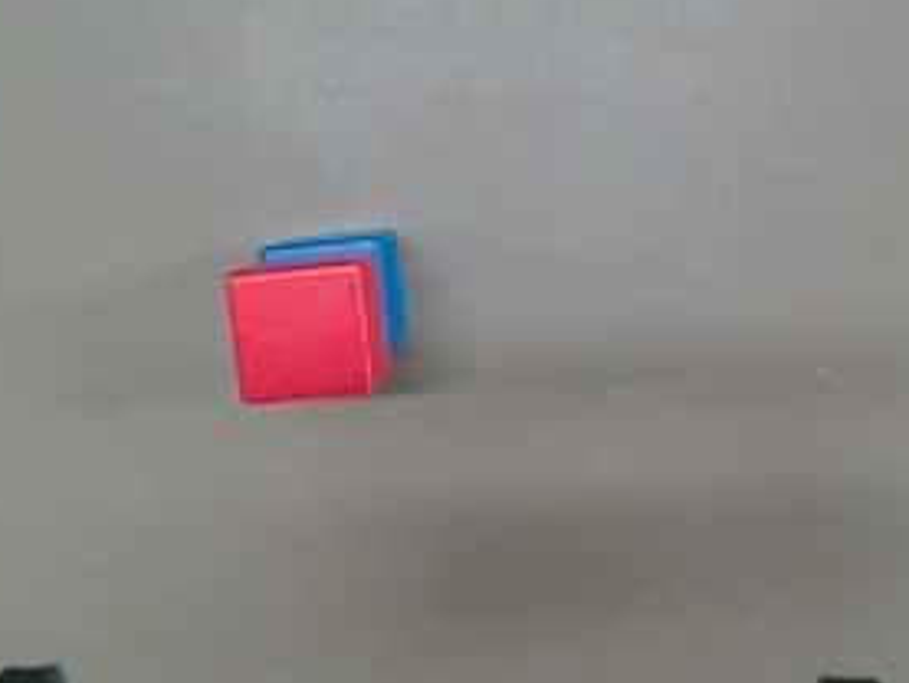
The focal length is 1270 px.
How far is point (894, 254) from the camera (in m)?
0.551
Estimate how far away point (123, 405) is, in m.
0.561
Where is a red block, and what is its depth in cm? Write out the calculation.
Location: (306, 320)
Edges: (234, 337), (384, 322)
Size in pixels = √((384 - 234)² + (337 - 322)²) = 151 px
Real size ≈ 5.4 cm
Depth = focal length × real size / size in pixels = 1270 × 5.4 / 151 = 45.4 cm
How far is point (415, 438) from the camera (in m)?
0.560
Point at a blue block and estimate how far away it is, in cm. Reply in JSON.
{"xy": [342, 244], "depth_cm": 51.1}
